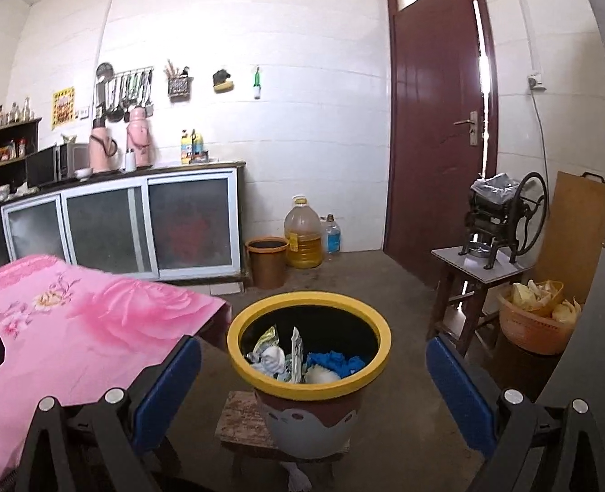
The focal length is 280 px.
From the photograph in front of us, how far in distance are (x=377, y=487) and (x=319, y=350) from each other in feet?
1.466

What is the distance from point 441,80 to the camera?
1282mm

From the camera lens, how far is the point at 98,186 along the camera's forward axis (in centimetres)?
117.5

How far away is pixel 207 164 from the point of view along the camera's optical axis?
4.317 feet

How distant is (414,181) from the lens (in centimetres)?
175.1

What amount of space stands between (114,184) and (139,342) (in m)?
1.259

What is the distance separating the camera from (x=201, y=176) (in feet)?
4.335

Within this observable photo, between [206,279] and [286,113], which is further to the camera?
[286,113]

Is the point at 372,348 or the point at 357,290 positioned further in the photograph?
the point at 357,290

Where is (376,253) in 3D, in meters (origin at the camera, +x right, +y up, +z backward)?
(0.612, -0.056, -2.258)

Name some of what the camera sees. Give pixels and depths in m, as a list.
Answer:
- low wooden stool (243,421): 0.533 m
- yellow-rimmed bin (311,387): 0.317 m
- blue rag (334,362): 0.499 m

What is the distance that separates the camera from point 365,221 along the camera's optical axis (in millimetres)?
2223

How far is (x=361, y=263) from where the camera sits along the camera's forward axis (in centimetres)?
204.3

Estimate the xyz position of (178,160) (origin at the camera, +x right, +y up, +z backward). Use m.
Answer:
(-0.870, 0.599, -1.746)

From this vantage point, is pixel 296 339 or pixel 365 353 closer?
pixel 296 339

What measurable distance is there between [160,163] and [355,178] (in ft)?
4.805

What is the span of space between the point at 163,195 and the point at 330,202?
1.241 meters

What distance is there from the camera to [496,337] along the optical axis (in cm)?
100.2
